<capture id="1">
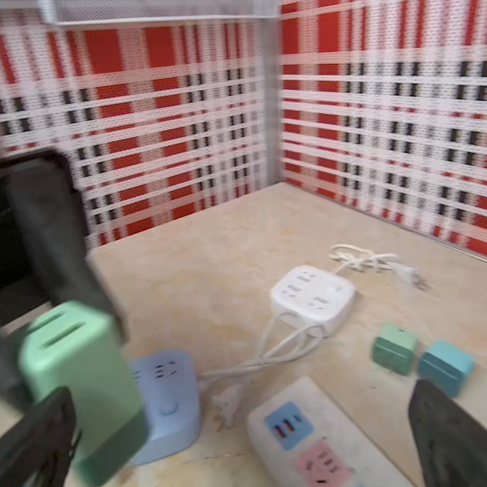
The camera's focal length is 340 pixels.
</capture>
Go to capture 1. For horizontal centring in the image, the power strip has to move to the left.
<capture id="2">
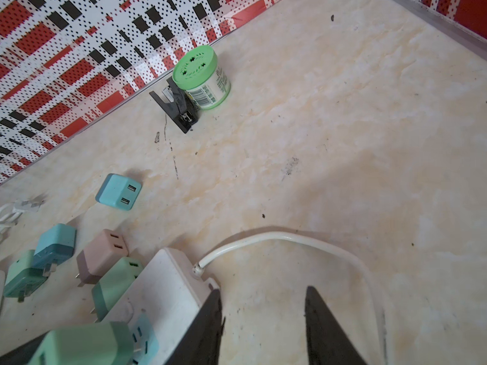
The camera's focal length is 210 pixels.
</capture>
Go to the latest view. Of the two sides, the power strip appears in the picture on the left.
